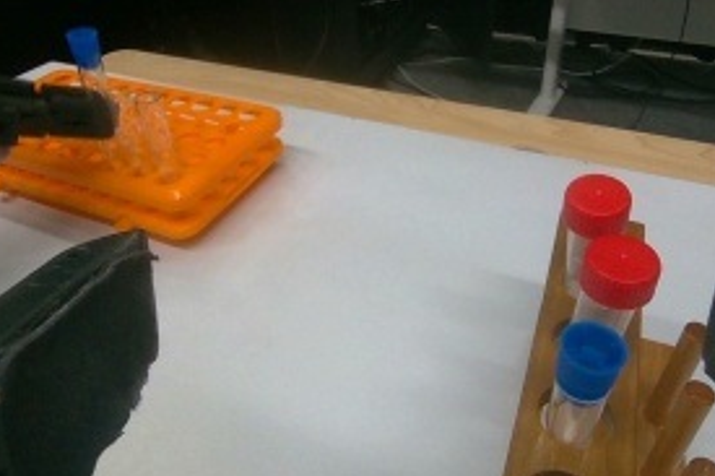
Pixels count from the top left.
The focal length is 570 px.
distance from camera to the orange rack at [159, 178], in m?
0.36 m.

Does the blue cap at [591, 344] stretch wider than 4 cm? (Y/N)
N.

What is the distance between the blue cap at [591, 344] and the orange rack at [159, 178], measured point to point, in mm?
291 mm.

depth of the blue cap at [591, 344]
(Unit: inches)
6 in.

